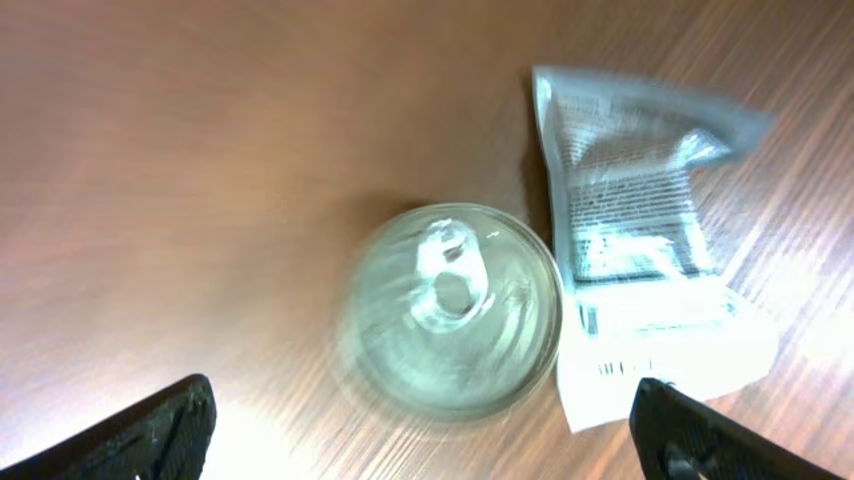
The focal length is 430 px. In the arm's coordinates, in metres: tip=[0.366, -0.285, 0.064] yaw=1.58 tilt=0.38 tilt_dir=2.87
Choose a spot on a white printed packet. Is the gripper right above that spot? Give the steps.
White printed packet: pixel (657, 319)
Where the gripper would land: (402, 317)
Error right in the image ≈ 0.098 m
Error up in the image ≈ 0.000 m
Image right, in the arm's axes = (cos(yaw), sin(yaw)) = (cos(1.58), sin(1.58)) = (-0.009, 1.000)
Image up, in the arm's axes = (-sin(yaw), cos(yaw)) = (-1.000, -0.009)
Move = error right × image right + error up × image up = 0.098 × (-0.009, 1.000) + 0.000 × (-1.000, -0.009) = (-0.001, 0.098) m
Goal = tip + move = (0.366, -0.285) + (-0.001, 0.098) = (0.365, -0.187) m
Distance to move = √((-0.001)² + 0.098²) = 0.098 m
Lined up (within 0.02 m)? 0.098 ≥ 0.02, so no
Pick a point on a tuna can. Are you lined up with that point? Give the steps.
Tuna can: pixel (455, 306)
Where the gripper would land: (402, 317)
Error right in the image ≈ 0.020 m
Error up in the image ≈ 0.005 m
Image right, in the arm's axes = (cos(yaw), sin(yaw)) = (cos(1.58), sin(1.58)) = (-0.009, 1.000)
Image up, in the arm's axes = (-sin(yaw), cos(yaw)) = (-1.000, -0.009)
Move = error right × image right + error up × image up = 0.020 × (-0.009, 1.000) + 0.005 × (-1.000, -0.009) = (-0.005, 0.020) m
Goal = tip + move = (0.366, -0.285) + (-0.005, 0.020) = (0.361, -0.265) m
Distance to move = √((-0.005)² + 0.020²) = 0.021 m
Lined up (within 0.02 m)? 0.021 ≥ 0.02, so no
